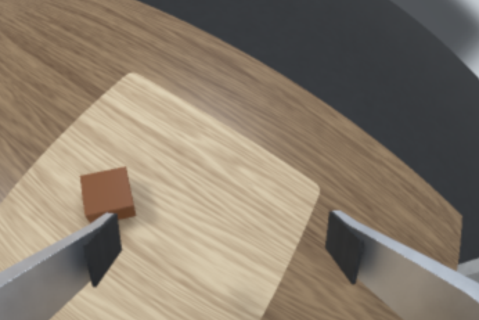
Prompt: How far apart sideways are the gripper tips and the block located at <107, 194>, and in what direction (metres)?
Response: Left 0.097 metres.

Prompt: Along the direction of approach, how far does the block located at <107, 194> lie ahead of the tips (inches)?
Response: Approx. 3.7 inches.

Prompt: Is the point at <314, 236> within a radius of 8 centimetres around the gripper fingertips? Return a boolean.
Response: False

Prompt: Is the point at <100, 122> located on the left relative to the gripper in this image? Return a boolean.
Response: True

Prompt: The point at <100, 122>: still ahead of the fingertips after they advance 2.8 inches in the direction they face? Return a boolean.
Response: True

